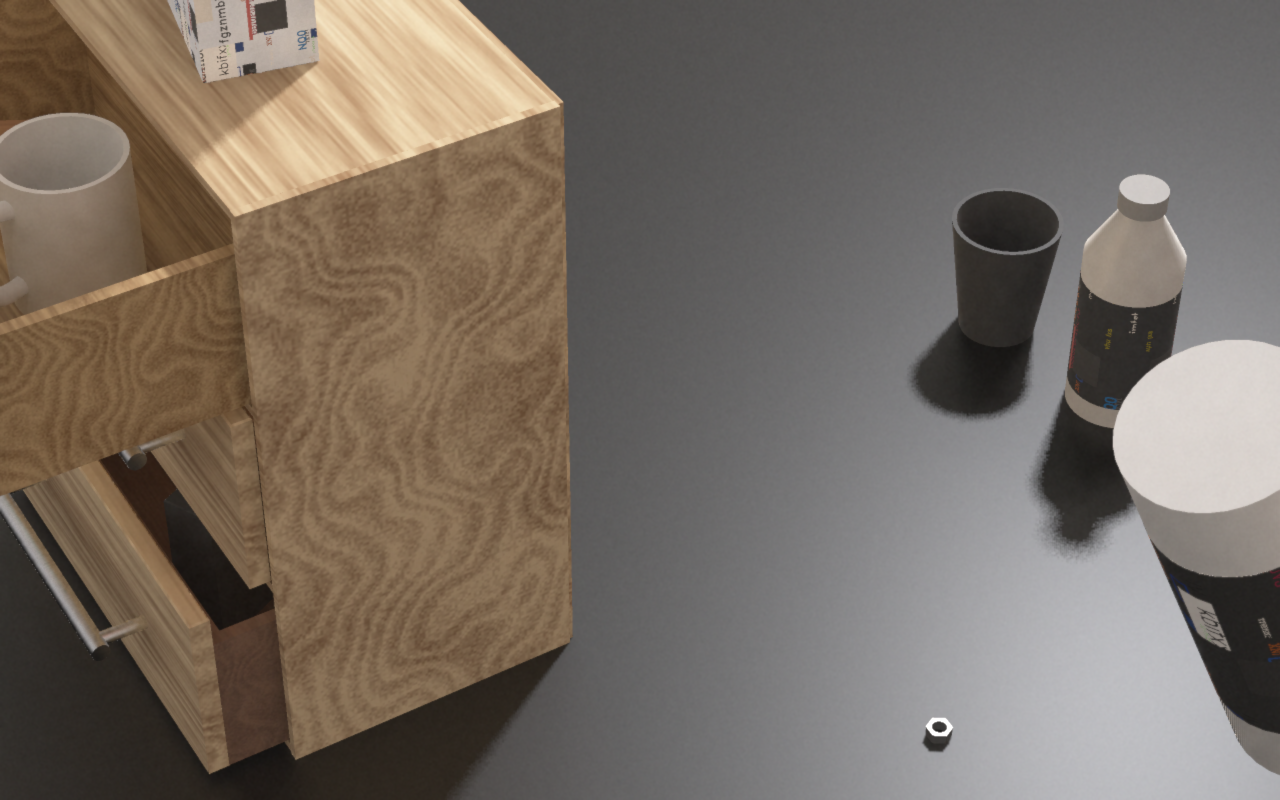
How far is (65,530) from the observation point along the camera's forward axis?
1638mm

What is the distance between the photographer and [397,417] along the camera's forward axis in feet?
4.72

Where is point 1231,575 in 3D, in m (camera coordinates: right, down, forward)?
(0.210, 0.062, 0.999)

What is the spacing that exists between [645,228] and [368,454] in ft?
1.70

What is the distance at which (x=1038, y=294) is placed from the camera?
1.80 metres

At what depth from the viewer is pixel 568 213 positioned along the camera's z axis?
1.93m

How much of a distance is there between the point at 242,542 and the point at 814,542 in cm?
38.9

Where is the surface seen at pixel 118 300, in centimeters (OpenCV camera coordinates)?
(-24.4, -4.6, 131.2)

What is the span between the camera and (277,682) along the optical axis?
4.990 feet

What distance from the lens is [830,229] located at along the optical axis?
75.57 inches

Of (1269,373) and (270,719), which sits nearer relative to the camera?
(1269,373)

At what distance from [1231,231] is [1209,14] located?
0.27 m

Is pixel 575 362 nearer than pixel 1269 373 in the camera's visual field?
No

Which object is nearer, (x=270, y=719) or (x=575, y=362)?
(x=270, y=719)

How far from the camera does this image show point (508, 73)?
139.9 centimetres

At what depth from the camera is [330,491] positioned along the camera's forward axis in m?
1.44

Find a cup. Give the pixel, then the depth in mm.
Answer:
[1003,262], 1767 mm

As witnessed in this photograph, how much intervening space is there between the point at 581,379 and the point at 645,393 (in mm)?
43

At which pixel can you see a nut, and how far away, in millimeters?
(940, 726), 1566 millimeters
